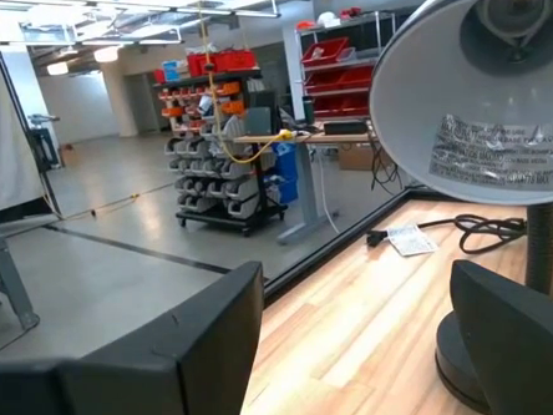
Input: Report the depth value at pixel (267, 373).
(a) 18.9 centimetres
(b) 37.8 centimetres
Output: b
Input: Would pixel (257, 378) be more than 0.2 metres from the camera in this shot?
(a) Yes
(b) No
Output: a
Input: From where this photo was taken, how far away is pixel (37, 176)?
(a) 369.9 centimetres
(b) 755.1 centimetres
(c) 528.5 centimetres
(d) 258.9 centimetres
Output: a
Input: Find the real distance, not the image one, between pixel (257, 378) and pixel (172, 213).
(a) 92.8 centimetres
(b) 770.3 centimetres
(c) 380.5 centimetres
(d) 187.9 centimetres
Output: c
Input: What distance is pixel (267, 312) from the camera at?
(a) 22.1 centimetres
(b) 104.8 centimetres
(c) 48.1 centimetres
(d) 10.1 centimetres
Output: c
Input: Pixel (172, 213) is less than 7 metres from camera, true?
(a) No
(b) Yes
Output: b
